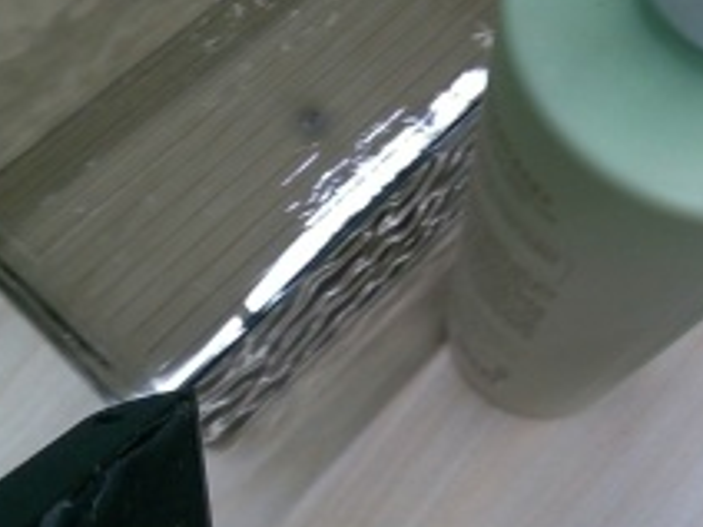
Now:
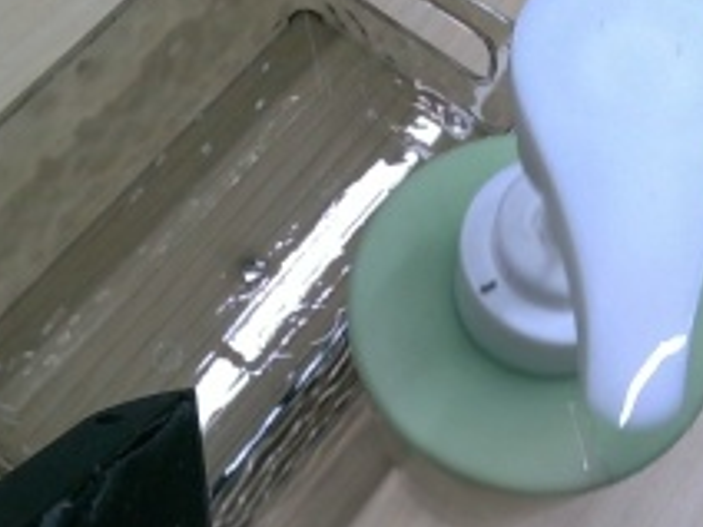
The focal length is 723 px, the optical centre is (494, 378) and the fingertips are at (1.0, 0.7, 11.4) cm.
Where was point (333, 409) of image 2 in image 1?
[392, 266]
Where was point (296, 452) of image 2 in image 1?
[349, 305]
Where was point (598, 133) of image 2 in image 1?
out of view
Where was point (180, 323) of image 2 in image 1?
[233, 167]
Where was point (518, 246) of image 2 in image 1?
out of view
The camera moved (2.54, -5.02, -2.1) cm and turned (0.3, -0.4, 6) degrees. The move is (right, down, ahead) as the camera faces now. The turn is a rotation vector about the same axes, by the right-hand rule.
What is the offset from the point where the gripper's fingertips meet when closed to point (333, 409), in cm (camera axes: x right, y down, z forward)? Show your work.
Match in image 1: (392, 266)
Lens distortion: small
Without the rotation = (392, 266) rotated by (-0.3, 0.4, -6) degrees = (386, 281)
Disparity in y = 281 - 409 = -128 px
Pixels from centre = 281 - 378 = -97 px
Depth = (focal length × move down - pixels from centre × move ahead) / disparity = (723 × (-5.02) - (-97) × (-2.1)) / (-128) = (-3629.46 - 203.7) / (-128) = -3833.16 / (-128) = 29.9 cm
Right of the camera = (x - centre x) × depth / focal length = (333 - 494) × 29.9 / 723 = -6.7 cm
Down from the camera = (y - centre y) × depth / focal length = (409 - 378) × 29.9 / 723 = 1.3 cm
From the fingertips = (right, down, depth) - fingertips = (-6.7, 1.3, 29.9) - (1.0, 0.7, 11.4) = (-7.7, 0.6, 18.5) cm
Between the fingers? no
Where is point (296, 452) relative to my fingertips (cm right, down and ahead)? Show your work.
Match in image 1: (349, 305)
Lens distortion: small
Without the rotation = (349, 305) rotated by (-0.3, 0.4, -6) degrees = (348, 324)
Disparity in y = 324 - 452 = -128 px
Pixels from centre = 324 - 378 = -54 px
Depth = (focal length × move down - pixels from centre × move ahead) / disparity = (723 × (-5.02) - (-54) × (-2.1)) / (-128) = (-3629.46 - 113.4) / (-128) = -3742.86 / (-128) = 29.2 cm
Right of the camera = (x - centre x) × depth / focal length = (296 - 494) × 29.2 / 723 = -8.0 cm
Down from the camera = (y - centre y) × depth / focal length = (452 - 378) × 29.2 / 723 = 3.0 cm
From the fingertips = (right, down, depth) - fingertips = (-8.0, 3.0, 29.2) - (1.0, 0.7, 11.4) = (-9.0, 2.3, 17.8) cm
Between the fingers? no
